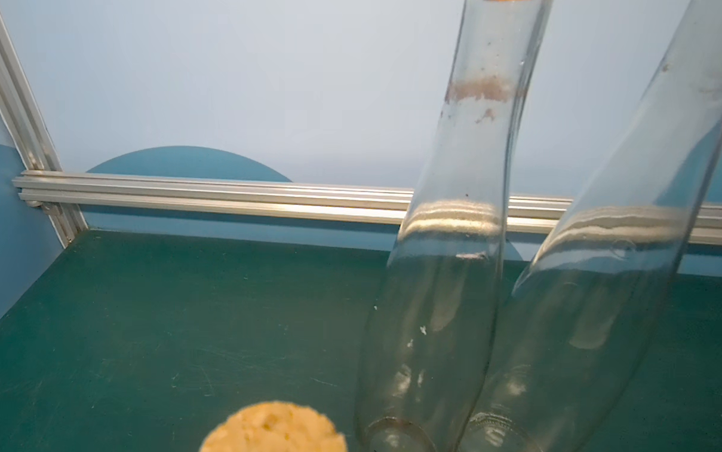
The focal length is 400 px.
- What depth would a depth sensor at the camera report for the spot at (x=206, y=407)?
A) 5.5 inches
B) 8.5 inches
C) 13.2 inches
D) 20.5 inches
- C)
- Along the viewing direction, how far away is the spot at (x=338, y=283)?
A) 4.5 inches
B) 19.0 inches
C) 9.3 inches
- B)
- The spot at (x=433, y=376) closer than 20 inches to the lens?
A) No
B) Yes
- B)
